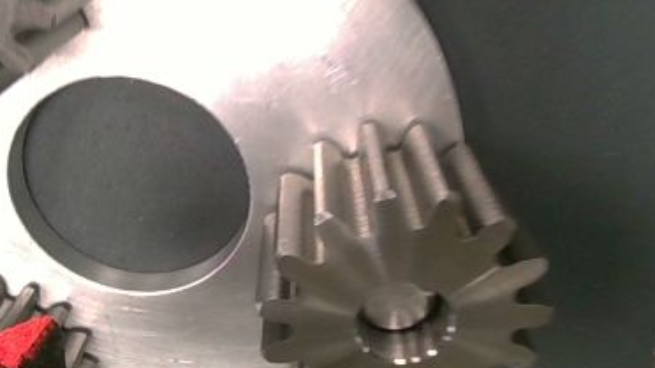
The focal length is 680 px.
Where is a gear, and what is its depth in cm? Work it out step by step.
Pixel: (390, 287)
Opposite edges: (264, 272), (543, 272)
Apparent span = 543 - 264 = 279 px
True span ≈ 4.8 cm
Distance = focal length × true span / apparent span = 680 × 4.8 / 279 = 11.7 cm
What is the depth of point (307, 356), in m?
0.119
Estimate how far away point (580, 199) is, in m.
0.147
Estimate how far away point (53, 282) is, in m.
0.152
